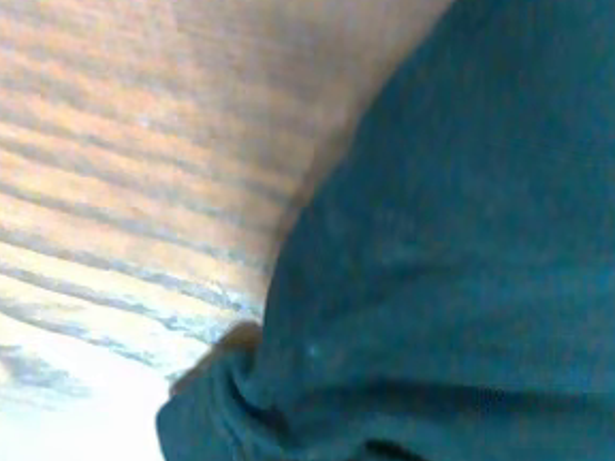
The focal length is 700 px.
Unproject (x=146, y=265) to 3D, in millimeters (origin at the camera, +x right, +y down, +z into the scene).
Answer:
(-45, 10, 195)

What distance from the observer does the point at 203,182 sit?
0.642 feet

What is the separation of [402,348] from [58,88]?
0.121 metres

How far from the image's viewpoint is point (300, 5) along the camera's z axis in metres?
0.197

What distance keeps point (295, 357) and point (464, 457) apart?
5.6 centimetres

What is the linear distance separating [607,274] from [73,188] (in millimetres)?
153

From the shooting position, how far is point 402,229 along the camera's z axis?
19.5 centimetres

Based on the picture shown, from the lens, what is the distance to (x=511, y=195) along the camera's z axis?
0.196m

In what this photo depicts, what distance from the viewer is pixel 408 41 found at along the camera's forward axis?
197 millimetres

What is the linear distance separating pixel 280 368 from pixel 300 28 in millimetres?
95

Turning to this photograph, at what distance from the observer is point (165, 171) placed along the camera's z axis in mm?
196

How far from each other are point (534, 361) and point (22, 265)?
147 mm

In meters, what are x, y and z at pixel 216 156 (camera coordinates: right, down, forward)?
(-0.025, -0.021, 0.196)

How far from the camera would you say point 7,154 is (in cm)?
19.6

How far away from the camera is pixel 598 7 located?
7.78 inches

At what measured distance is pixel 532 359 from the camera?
0.195 metres

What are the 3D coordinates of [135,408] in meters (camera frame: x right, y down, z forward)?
(-0.048, 0.050, 0.194)

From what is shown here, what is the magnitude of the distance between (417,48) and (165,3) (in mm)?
72
